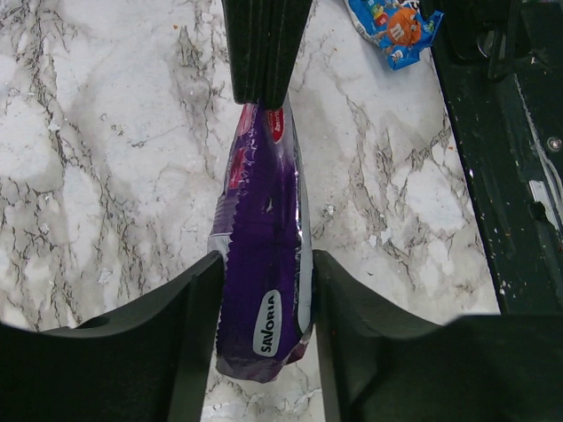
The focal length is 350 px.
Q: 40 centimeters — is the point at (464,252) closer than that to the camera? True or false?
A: True.
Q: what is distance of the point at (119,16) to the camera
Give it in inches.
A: Looks like 11.4 inches.
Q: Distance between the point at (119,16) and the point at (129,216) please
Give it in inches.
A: Just about 6.8 inches.
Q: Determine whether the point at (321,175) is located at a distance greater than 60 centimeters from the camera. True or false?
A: False.
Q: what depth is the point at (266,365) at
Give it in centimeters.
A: Its depth is about 11.8 centimeters.
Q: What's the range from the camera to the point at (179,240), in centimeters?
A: 24.7 centimeters, roughly.
